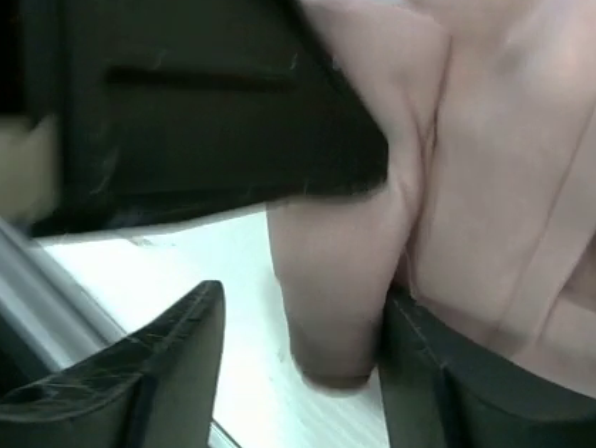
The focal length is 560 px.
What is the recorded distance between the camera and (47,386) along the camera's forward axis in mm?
81

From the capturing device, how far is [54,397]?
0.243ft

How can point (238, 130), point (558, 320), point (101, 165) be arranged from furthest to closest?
point (558, 320) → point (238, 130) → point (101, 165)

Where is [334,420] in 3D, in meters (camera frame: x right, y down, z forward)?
(0.011, 0.060, 0.171)

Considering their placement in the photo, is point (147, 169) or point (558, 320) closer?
point (147, 169)

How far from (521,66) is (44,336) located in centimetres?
22.8

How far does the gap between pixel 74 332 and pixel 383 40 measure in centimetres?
18.5

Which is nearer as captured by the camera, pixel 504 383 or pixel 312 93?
pixel 504 383

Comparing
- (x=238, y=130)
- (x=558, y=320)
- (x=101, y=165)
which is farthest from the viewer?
(x=558, y=320)

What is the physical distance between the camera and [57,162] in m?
0.065

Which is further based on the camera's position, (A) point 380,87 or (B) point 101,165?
(A) point 380,87

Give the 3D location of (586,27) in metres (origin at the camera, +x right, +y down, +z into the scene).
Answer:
(0.052, -0.035, 0.099)

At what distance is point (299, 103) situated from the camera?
0.352 ft

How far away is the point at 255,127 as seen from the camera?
0.318 feet

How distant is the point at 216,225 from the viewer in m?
0.185

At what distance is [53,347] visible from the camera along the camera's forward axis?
0.815ft

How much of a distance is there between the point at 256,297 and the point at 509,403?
0.391 ft

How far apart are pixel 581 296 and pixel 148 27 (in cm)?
9.8

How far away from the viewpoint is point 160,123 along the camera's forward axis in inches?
3.18

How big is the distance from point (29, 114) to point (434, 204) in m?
0.092

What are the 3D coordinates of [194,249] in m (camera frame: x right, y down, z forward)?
(-0.036, 0.009, 0.192)

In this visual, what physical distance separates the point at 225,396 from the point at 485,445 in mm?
146

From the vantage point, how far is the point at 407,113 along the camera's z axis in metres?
0.127
